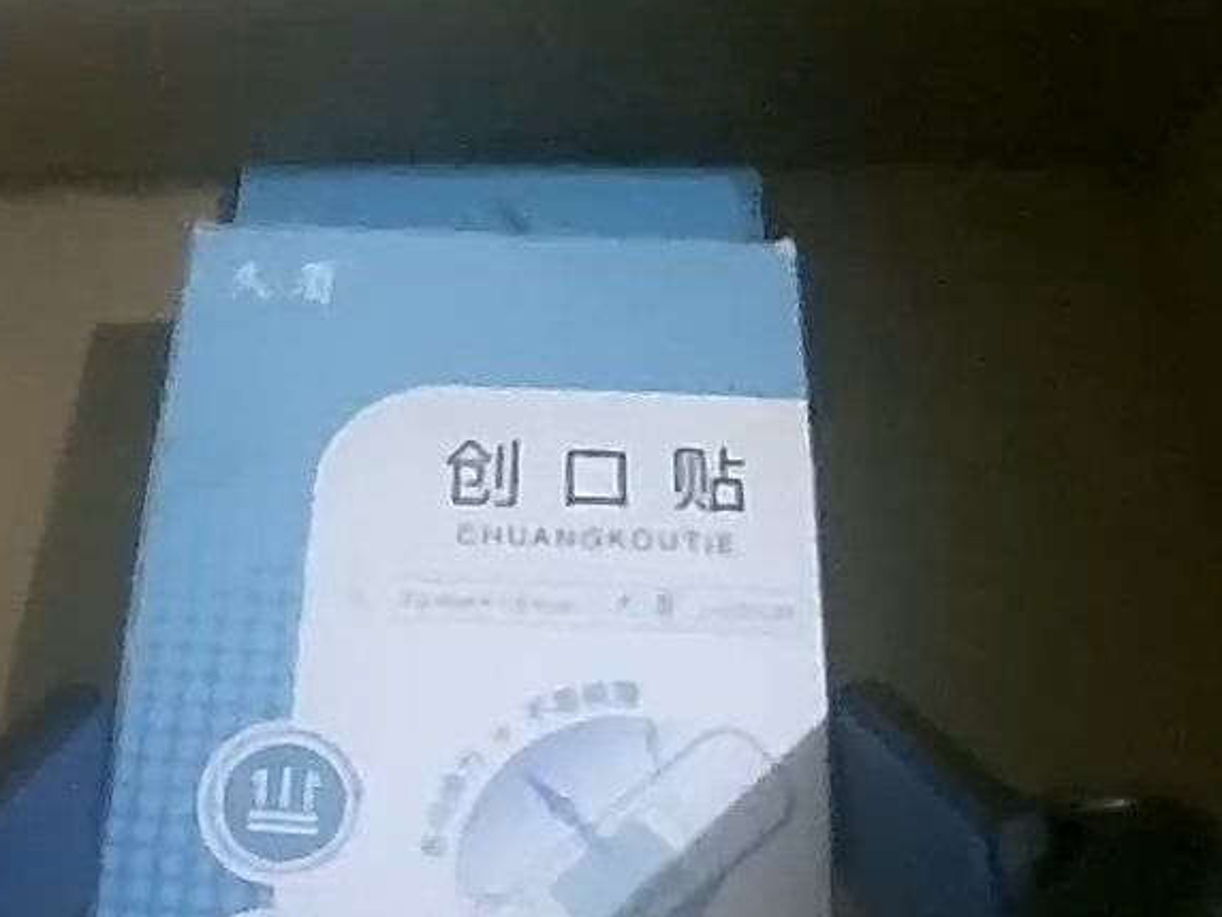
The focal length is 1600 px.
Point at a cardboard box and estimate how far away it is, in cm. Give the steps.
Pixel: (473, 858)
Edge pixels: (121, 704), (824, 713)
Span in the image = sqrt((824 - 121)^2 + (713 - 704)^2) = 703 px
Physical span ≈ 5.9 cm
Depth = focal length * physical span / span in the image = 1600 * 5.9 / 703 = 13.4 cm
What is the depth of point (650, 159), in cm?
20.7
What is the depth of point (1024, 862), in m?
0.098
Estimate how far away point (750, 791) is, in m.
0.127
